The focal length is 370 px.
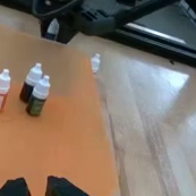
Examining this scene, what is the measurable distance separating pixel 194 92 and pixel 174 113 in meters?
0.131

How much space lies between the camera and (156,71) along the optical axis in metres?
0.721

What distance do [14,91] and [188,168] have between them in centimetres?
22.9

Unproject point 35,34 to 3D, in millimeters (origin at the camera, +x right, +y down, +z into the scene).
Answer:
(-112, -114, 663)

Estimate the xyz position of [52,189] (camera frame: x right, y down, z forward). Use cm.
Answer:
(-1.2, 2.3, 9.3)

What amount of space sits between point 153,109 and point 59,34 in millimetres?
178

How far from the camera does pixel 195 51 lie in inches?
33.39

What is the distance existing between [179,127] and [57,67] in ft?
0.656

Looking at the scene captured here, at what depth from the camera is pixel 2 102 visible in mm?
406

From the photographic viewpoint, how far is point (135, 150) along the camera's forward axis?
0.459 metres

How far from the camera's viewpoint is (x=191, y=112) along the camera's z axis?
619 millimetres

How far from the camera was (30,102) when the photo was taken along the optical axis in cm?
42.7

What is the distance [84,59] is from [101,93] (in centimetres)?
9.3

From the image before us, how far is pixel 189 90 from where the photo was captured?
709 millimetres

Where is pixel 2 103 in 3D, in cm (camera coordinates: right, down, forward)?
(-10.7, 0.6, 40.7)

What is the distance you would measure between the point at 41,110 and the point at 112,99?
0.489 feet

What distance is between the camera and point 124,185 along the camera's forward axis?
1.280ft

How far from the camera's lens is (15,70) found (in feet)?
1.534
